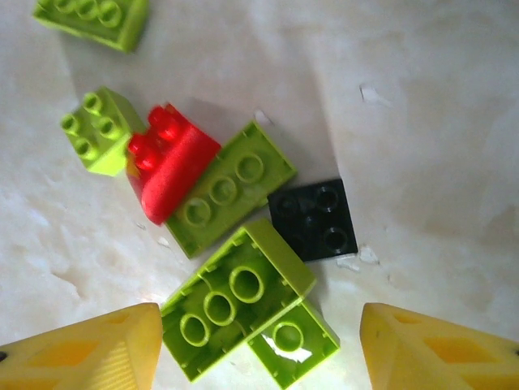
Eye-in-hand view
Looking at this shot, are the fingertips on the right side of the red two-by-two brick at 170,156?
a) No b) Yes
b
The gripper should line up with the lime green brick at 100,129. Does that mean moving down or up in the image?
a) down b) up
b
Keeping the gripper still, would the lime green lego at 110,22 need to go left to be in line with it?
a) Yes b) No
b
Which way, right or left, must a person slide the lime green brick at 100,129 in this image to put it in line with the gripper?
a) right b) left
a
